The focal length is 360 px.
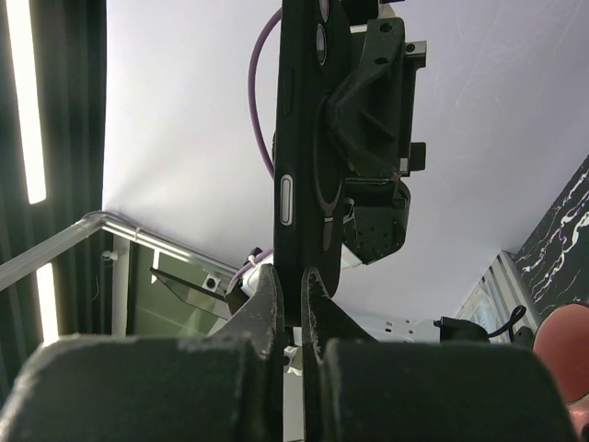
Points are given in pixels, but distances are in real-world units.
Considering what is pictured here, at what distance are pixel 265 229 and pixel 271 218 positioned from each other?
0.114ft

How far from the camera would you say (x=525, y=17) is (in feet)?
1.776

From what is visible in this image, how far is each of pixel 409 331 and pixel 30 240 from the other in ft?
9.015

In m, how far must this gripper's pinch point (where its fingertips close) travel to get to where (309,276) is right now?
0.020

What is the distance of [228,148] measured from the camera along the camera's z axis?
2.561ft

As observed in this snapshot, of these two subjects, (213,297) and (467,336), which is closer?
(467,336)

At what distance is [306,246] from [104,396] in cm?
12.2

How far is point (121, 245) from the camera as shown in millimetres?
3026

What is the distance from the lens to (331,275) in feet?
0.623

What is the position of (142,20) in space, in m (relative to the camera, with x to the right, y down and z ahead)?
(-0.308, -0.402, 0.703)

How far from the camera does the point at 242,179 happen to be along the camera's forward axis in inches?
31.74

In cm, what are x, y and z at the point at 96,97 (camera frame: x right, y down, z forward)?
(-145.0, -91.6, 256.1)

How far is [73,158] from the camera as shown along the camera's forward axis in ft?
8.334

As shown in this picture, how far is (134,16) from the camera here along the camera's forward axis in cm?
70.2

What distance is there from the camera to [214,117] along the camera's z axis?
754mm

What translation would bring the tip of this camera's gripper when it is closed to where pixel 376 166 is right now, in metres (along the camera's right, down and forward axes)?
(0.045, -0.052, 0.051)

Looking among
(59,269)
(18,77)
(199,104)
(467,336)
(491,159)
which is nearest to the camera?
(467,336)

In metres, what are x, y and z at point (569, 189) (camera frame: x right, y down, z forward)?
(0.440, -0.058, 0.579)

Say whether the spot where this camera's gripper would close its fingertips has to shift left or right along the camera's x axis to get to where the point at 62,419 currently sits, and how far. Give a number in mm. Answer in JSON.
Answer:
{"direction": "left", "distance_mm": 18}

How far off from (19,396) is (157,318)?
3639 millimetres

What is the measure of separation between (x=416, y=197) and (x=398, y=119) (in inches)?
21.06

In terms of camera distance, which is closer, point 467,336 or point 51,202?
point 467,336

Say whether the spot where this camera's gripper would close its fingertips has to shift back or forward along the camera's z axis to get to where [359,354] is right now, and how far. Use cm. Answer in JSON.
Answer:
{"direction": "back", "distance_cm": 11.0}

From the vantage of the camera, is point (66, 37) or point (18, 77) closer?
point (18, 77)

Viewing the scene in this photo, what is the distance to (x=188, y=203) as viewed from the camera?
87.8cm

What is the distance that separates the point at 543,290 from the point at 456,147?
0.278 meters

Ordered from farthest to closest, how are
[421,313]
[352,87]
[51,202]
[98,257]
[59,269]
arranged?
[98,257] → [59,269] → [51,202] → [421,313] → [352,87]
